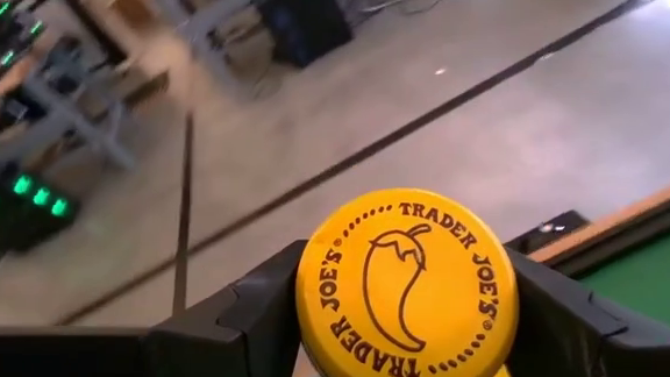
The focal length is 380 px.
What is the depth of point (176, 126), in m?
2.953
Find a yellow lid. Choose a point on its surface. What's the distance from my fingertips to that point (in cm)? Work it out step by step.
Where the fingertips would meet: at (395, 260), depth ~ 11.0 cm
Yellow lid: at (407, 291), depth ~ 8.0 cm
Ahead = object depth - fingertip depth = 8.0 - 11.0 = -3.0 cm
Right of the fingertips ~ 0.0 cm
Down from the fingertips ~ 0.1 cm
Straight-line distance = sqrt(ahead**2 + right**2 + down**2) = sqrt((-3.0)**2 + 0.0**2 + 0.1**2) = 3.0 cm
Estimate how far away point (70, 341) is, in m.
0.036
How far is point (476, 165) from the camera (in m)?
1.460
